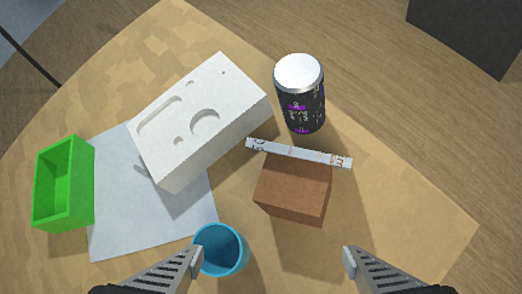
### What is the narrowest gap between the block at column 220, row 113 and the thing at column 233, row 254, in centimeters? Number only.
10

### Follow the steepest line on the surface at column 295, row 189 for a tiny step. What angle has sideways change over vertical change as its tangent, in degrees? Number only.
90

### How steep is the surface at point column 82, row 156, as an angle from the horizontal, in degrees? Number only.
90

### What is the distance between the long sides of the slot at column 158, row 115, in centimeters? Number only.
3

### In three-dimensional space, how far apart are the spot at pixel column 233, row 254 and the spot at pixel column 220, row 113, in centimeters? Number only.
21

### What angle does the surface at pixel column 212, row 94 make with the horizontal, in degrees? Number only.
0

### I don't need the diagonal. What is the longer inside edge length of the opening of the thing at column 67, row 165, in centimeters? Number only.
15

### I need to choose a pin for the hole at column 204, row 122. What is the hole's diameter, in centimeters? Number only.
5

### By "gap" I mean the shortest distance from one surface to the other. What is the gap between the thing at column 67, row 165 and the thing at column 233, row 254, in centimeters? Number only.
25

